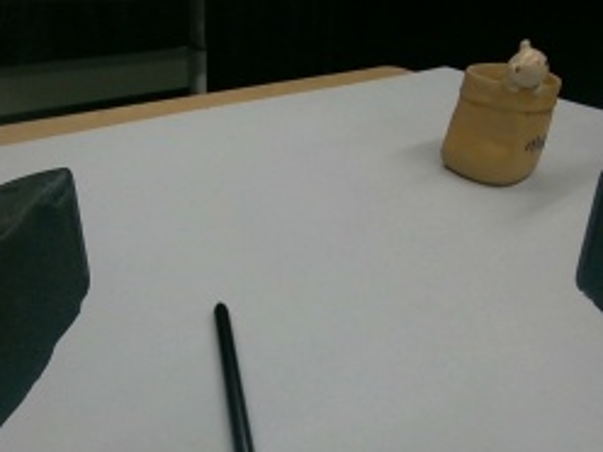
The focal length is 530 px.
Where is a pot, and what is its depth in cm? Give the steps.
Location: (497, 122)
Edges: (481, 183), (527, 40)
Size in pixels = sqrt((527 - 481)**2 + (183 - 40)**2) = 150 px
Physical size ~ 10.8 cm
Distance = focal length * physical size / size in pixels = 530 * 10.8 / 150 = 38.2 cm
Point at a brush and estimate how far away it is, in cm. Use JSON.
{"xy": [232, 392], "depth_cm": 21.2}
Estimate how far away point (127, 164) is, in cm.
40.3
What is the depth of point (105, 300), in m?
0.262
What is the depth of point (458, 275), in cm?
30.4
